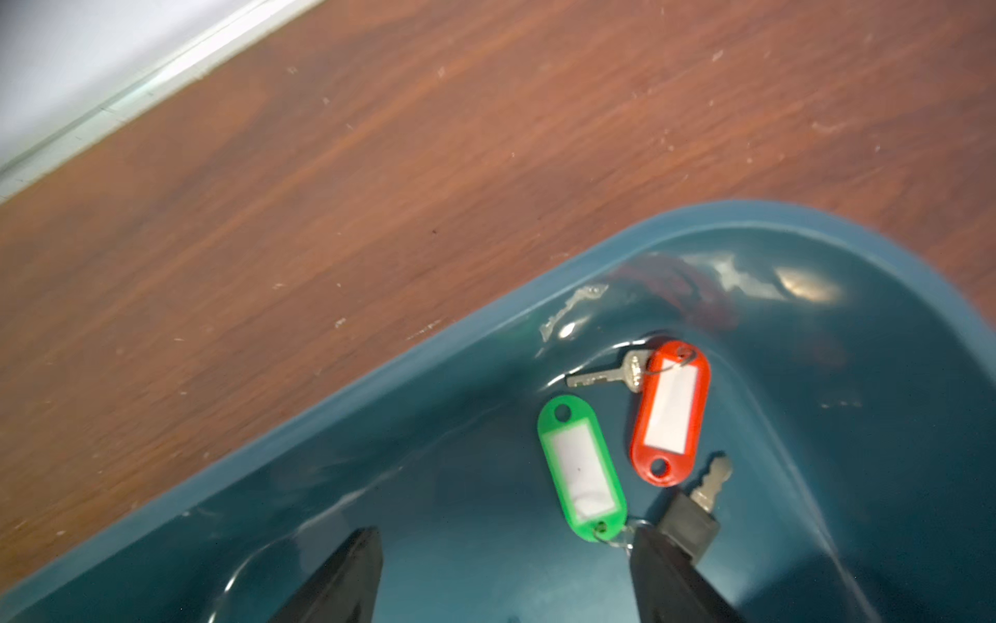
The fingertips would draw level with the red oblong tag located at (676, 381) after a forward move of 4 cm.
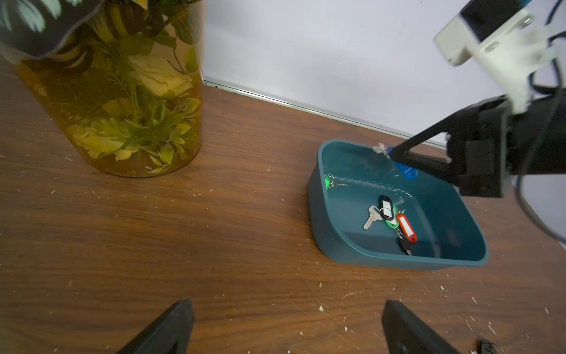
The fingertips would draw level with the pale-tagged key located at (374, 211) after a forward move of 21 cm.
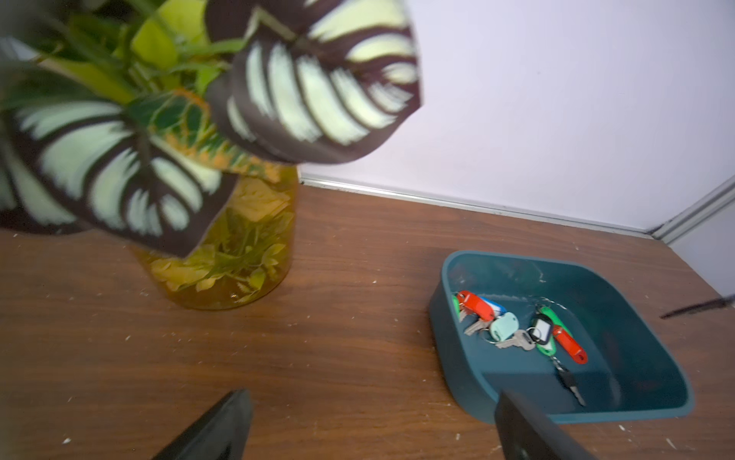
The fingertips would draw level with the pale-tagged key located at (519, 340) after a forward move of 17 cm.
